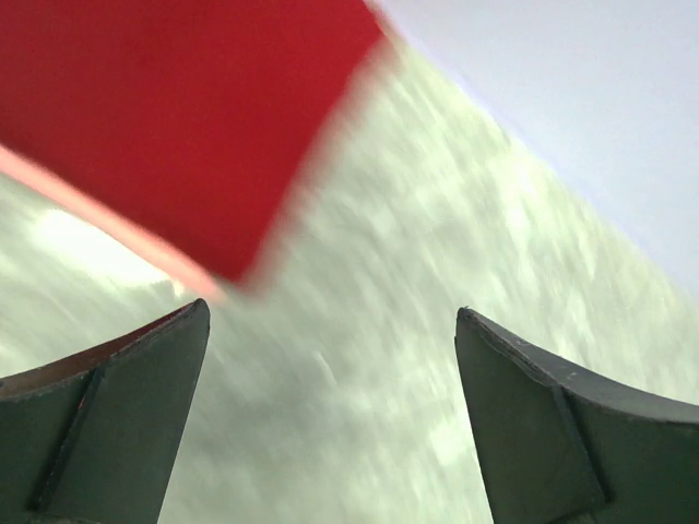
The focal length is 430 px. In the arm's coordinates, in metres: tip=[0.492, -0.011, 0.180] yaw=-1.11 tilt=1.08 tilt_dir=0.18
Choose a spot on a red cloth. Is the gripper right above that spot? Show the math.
Red cloth: pixel (178, 109)
Where the gripper would land: (233, 316)
Offset right in the picture: about -0.046 m
Offset up in the picture: about 0.126 m
Picture right, in the arm's axes = (cos(yaw), sin(yaw)) = (cos(-1.11), sin(-1.11)) = (0.445, -0.896)
Picture up, in the arm's axes = (-sin(yaw), cos(yaw)) = (0.896, 0.445)
Move = offset right * picture right + offset up * picture up = -0.046 * (0.445, -0.896) + 0.126 * (0.896, 0.445) = (0.092, 0.097) m
Target = tip + move = (0.492, -0.011) + (0.092, 0.097) = (0.584, 0.086) m
Distance to move = sqrt(0.092^2 + 0.097^2) = 0.134 m
Lined up (within 0.02 m)? 0.134 >= 0.02, so no
